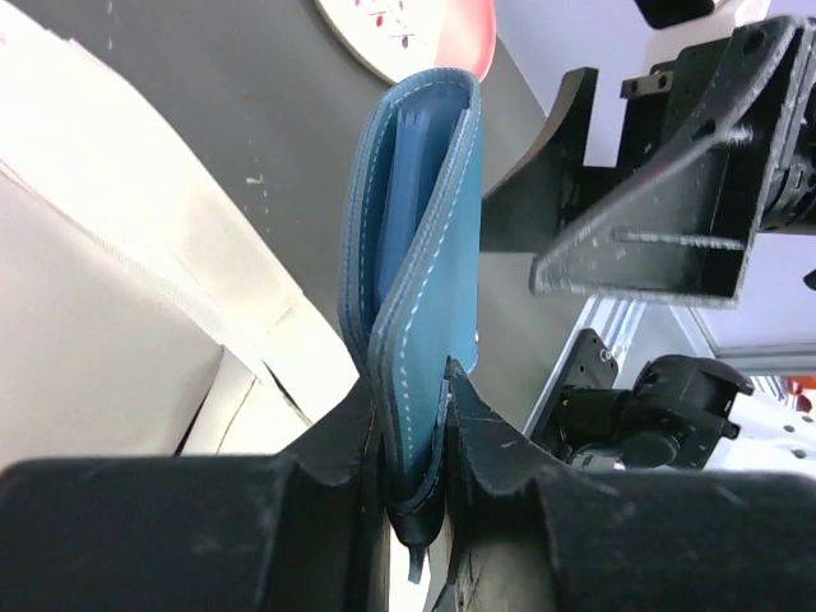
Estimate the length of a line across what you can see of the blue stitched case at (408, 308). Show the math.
Actual size: about 9.7 cm
Edge pixels: (403, 540), (414, 74)
Size in pixels = sqrt((414 - 403)^2 + (540 - 74)^2) = 466 px
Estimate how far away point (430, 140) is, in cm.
10.5
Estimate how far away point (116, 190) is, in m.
0.225
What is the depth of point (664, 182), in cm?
18.2
